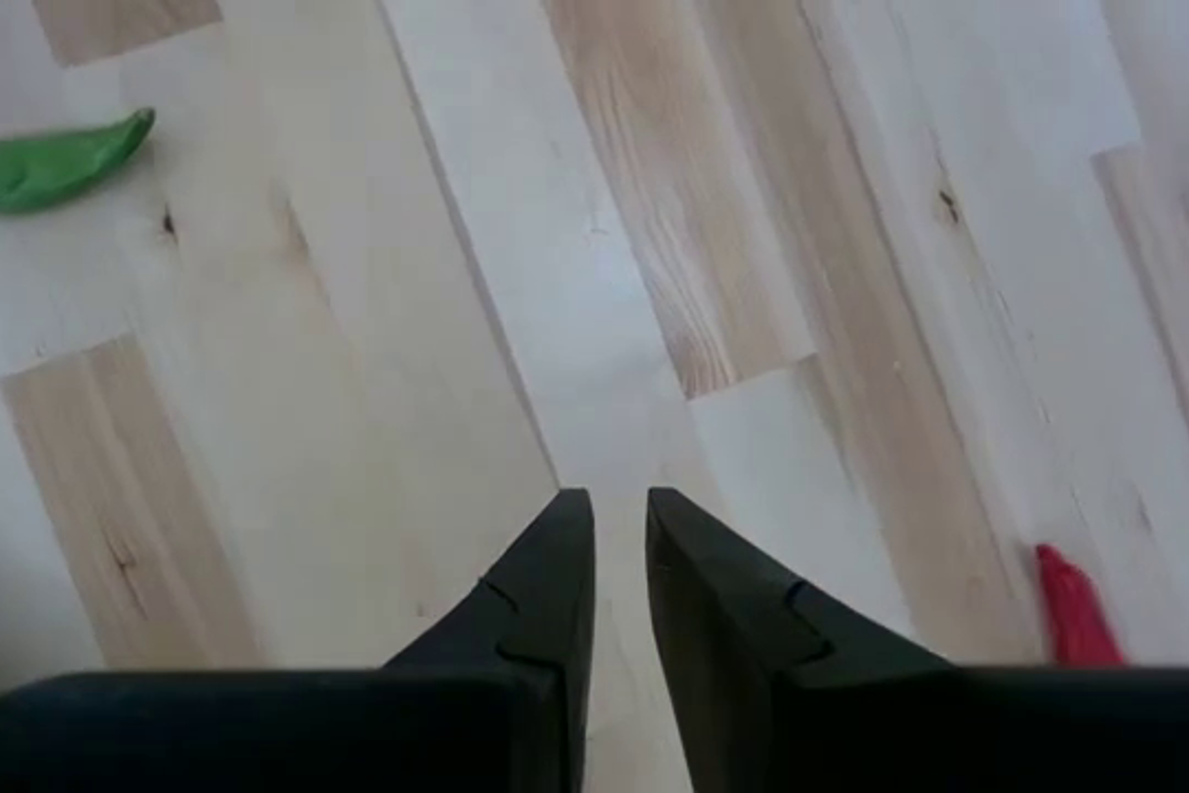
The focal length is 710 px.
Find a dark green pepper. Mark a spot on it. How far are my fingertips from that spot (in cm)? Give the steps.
Where the fingertips would meet: pixel (621, 522), depth: about 10.9 cm
Dark green pepper: pixel (16, 175), depth: about 18.3 cm
Forward = object depth - fingertip depth = 18.3 - 10.9 = 7.4 cm
Right of the fingertips: about -15.0 cm
Down from the fingertips: about -7.7 cm
Straight-line distance = sqrt(forward^2 + right^2 + down^2) = sqrt(7.4^2 + (-15.0)^2 + (-7.7)^2) = 18.4 cm
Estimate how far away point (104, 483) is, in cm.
19.2
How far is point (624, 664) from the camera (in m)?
0.207
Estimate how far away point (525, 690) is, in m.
0.039
